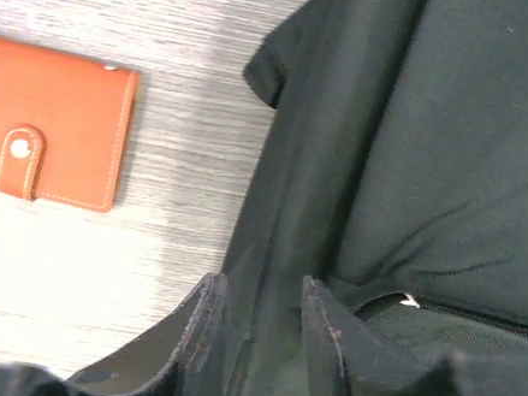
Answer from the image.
Where in the image do you see the orange wallet, and how far from the camera (in cm)?
[31, 117], 25.3 centimetres
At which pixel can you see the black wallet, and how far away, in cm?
not in view
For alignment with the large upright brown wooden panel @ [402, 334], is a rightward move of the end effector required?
not found
